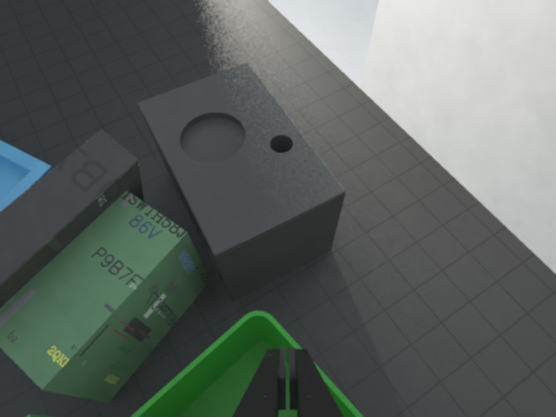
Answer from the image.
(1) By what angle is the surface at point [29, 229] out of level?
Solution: 20 degrees
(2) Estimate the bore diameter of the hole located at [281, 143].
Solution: 1 cm
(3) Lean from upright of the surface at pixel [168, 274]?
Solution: 0 degrees
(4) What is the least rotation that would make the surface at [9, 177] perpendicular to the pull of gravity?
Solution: 0 degrees
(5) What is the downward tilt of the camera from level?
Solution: 60 degrees
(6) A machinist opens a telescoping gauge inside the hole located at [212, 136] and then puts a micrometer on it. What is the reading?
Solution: 3 cm
